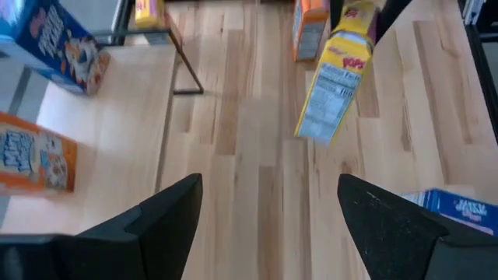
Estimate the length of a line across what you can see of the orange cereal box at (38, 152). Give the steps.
Physical span ≈ 7.6 cm
Endpoints: (38, 126), (38, 193)
Span in pixels = 193 - 126 = 67 px
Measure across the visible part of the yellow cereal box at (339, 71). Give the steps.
Physical span ≈ 3.7 cm
Endpoints: (319, 63), (360, 80)
Span in pixels = √((360 - 319)² + (80 - 63)²) = 44 px
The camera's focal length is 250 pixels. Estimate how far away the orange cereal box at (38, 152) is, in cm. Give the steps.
Depth = focal length · physical span / span in pixels = 250 · 7.6 / 67 = 28.4 cm
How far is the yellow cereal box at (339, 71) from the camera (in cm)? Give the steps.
Depth = focal length · physical span / span in pixels = 250 · 3.7 / 44 = 21.0 cm
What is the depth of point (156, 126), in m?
0.338
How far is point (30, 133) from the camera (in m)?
0.277
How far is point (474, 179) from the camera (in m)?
0.412
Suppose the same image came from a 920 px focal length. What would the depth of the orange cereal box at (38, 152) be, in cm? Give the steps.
Depth = focal length · physical span / span in pixels = 920 · 7.6 / 67 = 104.4 cm
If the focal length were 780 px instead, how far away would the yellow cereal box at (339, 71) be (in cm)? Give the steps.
Depth = focal length · physical span / span in pixels = 780 · 3.7 / 44 = 65.6 cm
